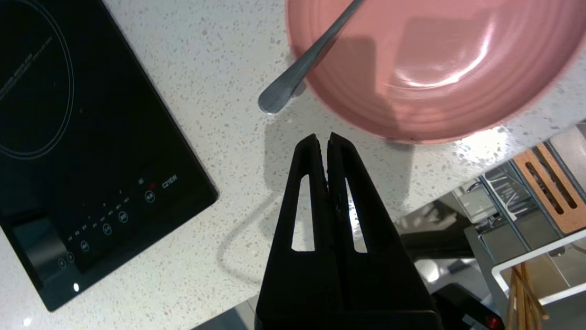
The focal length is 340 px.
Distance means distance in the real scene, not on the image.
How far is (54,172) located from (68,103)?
3.46 inches

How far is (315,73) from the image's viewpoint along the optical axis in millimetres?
274

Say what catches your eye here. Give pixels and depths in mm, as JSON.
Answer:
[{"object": "white speckled desk", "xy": [206, 48], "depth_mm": 324}]

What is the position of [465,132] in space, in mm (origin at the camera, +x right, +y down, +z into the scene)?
(117, -22, 236)

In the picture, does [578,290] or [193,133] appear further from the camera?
[578,290]

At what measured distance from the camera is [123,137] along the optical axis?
0.365 meters

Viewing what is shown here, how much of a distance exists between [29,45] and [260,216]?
34.0cm

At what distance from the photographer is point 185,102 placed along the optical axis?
34.0 centimetres

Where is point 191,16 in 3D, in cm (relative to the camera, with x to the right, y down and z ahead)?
(-9.8, -14.1, 32.5)

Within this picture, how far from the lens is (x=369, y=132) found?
254mm

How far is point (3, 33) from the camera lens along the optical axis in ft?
1.337

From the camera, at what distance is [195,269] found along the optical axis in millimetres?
364

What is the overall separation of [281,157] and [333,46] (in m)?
0.105

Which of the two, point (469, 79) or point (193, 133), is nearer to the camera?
point (469, 79)

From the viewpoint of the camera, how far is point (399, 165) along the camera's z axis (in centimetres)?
28.0

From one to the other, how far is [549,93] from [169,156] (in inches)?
12.77

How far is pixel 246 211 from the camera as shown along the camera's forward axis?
0.332 metres

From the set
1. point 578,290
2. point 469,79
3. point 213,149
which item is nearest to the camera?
point 469,79
